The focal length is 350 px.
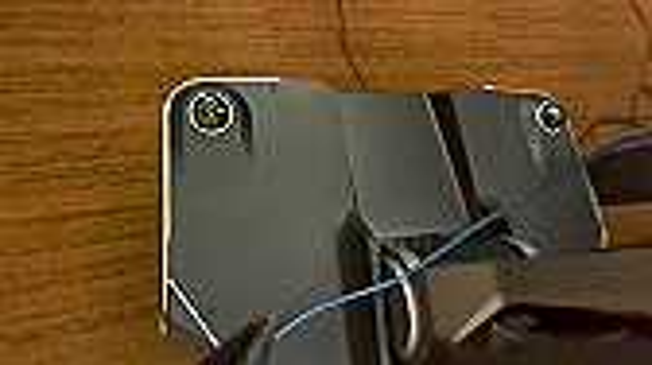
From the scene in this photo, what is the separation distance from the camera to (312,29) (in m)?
0.826

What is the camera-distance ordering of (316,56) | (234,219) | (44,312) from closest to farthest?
(234,219) < (44,312) < (316,56)

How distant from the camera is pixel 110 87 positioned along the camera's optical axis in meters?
0.688

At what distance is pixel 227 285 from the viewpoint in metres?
0.393

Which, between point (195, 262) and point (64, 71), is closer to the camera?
point (195, 262)

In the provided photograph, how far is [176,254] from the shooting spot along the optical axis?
1.284ft

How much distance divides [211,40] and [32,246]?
51.8cm

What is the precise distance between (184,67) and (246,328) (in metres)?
0.732

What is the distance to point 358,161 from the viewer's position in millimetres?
506

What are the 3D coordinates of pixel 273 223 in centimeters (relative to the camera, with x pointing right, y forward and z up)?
(-6.3, 42.3, -4.9)

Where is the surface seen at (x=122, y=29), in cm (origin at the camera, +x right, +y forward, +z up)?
(-41.4, 71.6, 31.3)

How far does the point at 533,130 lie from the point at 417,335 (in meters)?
0.425

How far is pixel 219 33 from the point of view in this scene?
2.545 ft

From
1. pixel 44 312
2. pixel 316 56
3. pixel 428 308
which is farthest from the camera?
pixel 316 56

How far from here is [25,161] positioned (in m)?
0.619

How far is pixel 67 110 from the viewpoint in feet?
2.181

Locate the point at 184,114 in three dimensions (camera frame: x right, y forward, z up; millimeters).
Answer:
(-173, 430, 83)

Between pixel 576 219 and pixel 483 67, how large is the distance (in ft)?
1.527

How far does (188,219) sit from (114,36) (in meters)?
0.522

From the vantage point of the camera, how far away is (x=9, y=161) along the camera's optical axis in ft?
1.982

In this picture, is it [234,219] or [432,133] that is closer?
[234,219]

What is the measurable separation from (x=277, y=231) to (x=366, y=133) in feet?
0.676
